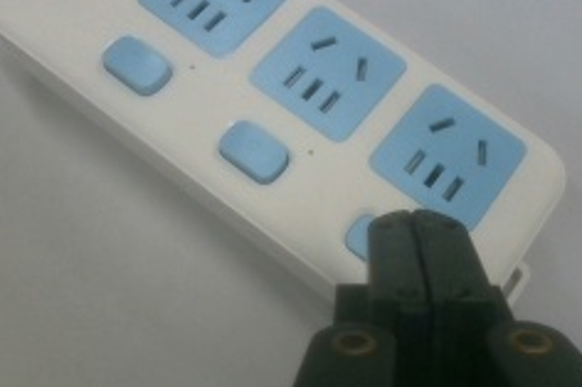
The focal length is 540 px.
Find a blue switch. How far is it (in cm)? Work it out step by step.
Position in the image: (134, 62)
Endpoints: (123, 83), (151, 48)
Size in pixels = √((151 − 123)² + (83 − 48)²) = 45 px
Physical size ≈ 1.2 cm
Depth = focal length × physical size ÷ size in pixels = 540 × 1.2 ÷ 45 = 14.4 cm
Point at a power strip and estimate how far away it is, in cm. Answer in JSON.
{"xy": [302, 122], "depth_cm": 14.8}
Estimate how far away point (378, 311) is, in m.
0.08
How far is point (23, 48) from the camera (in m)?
0.15
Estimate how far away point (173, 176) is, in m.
0.15
